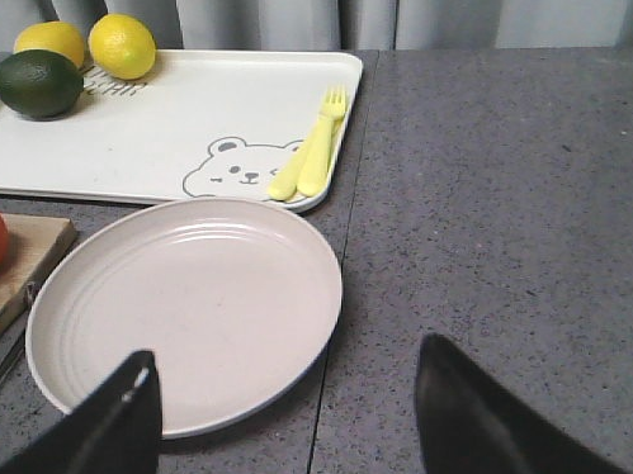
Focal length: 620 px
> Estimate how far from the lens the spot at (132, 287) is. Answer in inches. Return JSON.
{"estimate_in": 17.2}
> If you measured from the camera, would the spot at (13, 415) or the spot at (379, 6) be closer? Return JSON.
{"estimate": "spot at (13, 415)"}
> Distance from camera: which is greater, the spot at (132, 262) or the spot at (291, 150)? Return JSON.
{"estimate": "spot at (291, 150)"}
